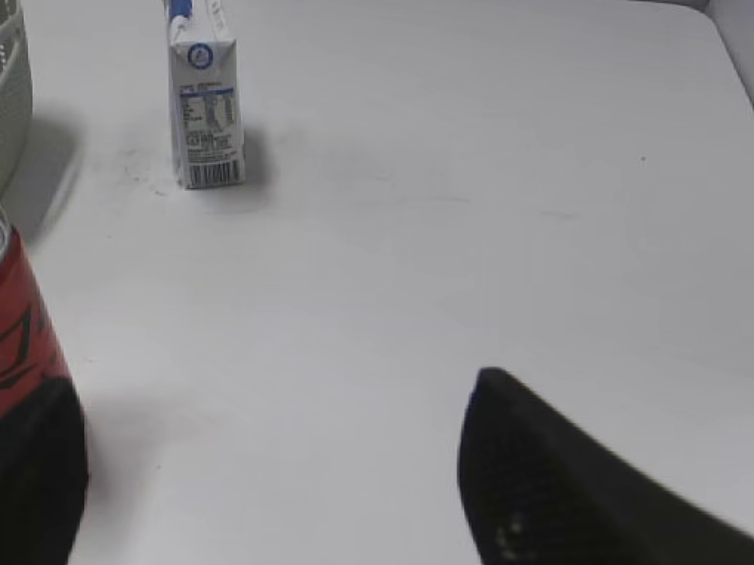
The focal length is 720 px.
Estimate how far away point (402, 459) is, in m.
0.357
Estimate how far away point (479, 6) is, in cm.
65.7
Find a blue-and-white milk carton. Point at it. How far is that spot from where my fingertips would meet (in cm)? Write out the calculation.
Where the fingertips would meet: at (277, 434), depth ≈ 12.1 cm
Blue-and-white milk carton: at (203, 110), depth ≈ 43.7 cm
Ahead = object depth − fingertip depth = 43.7 − 12.1 = 31.6 cm
Right of the fingertips ≈ -4.7 cm
Down from the fingertips ≈ -12.9 cm
Straight-line distance = √(ahead² + right² + down²) = √(31.6² + (-4.7)² + (-12.9)²) = 34.5 cm
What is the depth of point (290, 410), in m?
0.374
